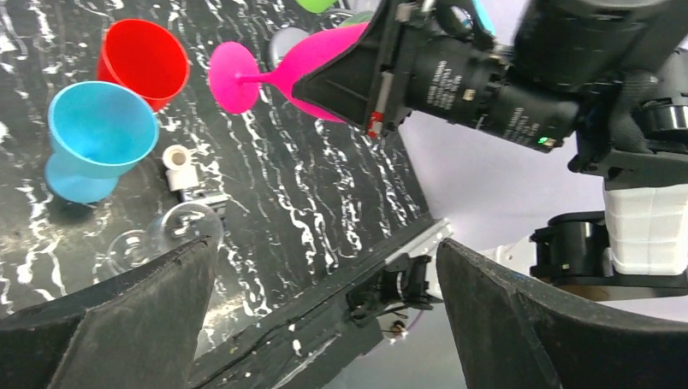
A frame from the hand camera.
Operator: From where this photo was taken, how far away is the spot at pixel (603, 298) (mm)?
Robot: 401
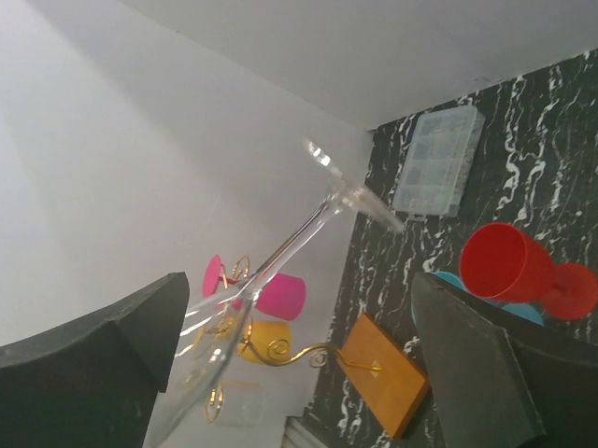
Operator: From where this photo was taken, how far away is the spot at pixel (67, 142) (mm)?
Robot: 748
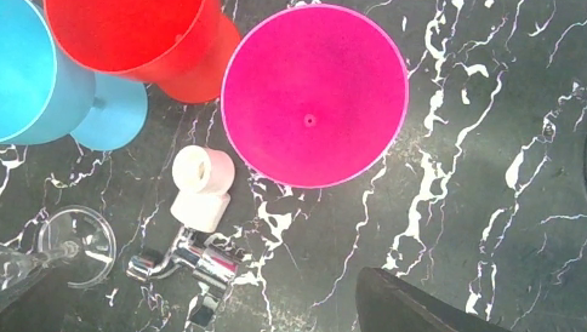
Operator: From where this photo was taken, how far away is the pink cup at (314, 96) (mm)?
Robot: 338
